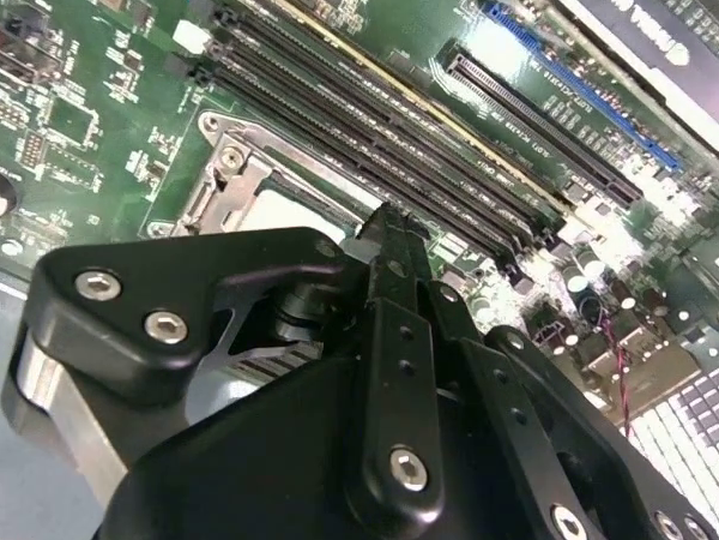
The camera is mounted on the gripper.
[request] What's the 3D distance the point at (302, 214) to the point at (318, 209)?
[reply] About 0.7 cm.
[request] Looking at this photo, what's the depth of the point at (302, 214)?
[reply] About 18.6 cm.
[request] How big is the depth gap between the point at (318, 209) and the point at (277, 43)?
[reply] About 3.3 cm.
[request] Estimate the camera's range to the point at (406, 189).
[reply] About 18.3 cm.
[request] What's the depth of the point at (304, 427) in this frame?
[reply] About 7.0 cm.
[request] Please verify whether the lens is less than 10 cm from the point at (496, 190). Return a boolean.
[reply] False
